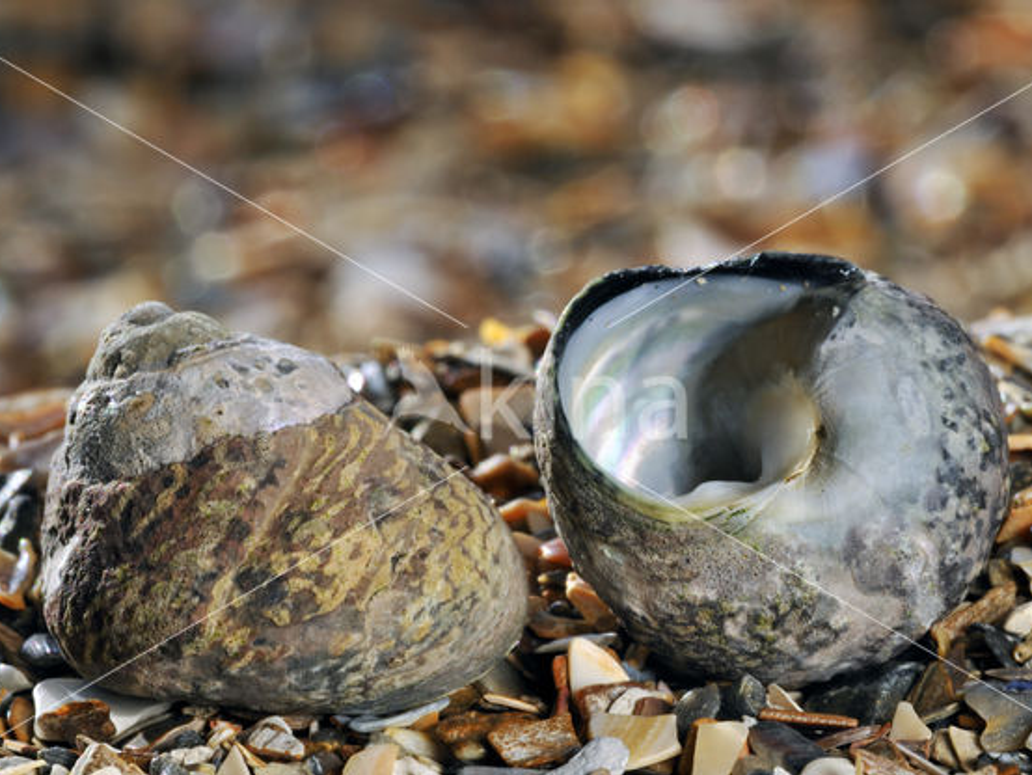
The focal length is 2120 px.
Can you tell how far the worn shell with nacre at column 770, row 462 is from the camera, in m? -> 0.111 metres
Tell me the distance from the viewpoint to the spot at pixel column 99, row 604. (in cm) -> 10.6 centimetres
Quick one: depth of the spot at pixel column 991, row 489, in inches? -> 4.2 inches
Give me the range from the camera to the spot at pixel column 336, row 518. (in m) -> 0.106 metres
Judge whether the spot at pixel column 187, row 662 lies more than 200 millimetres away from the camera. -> No
